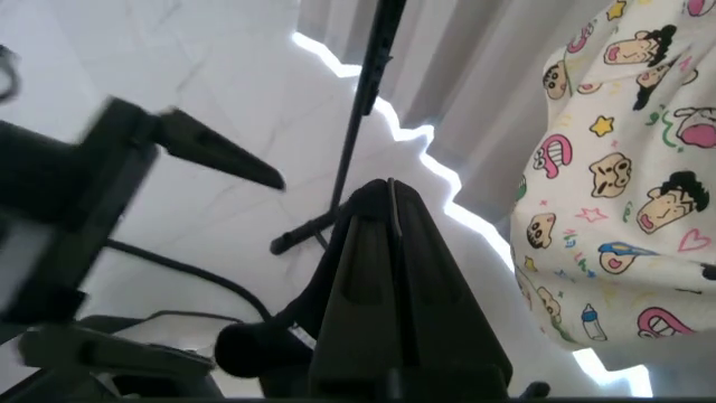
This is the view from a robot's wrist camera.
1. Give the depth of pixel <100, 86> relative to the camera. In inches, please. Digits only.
46.8
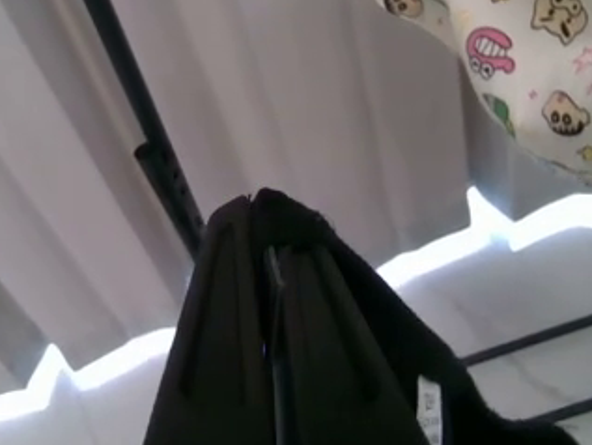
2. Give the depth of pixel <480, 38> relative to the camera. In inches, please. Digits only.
23.9
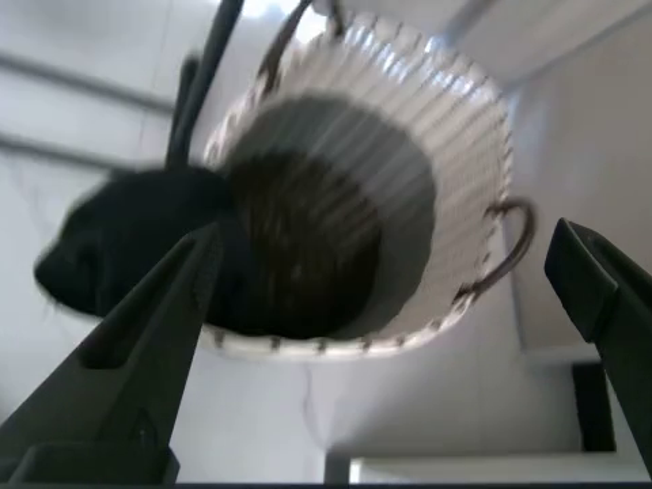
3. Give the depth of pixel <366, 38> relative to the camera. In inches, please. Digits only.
21.5
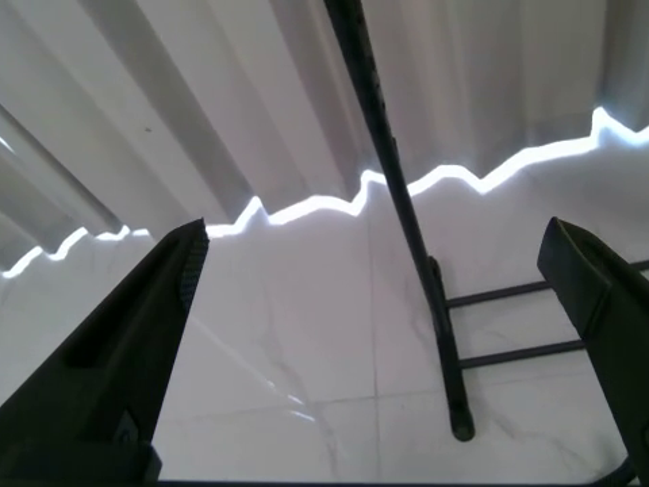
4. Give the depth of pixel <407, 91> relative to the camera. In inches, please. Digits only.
37.6
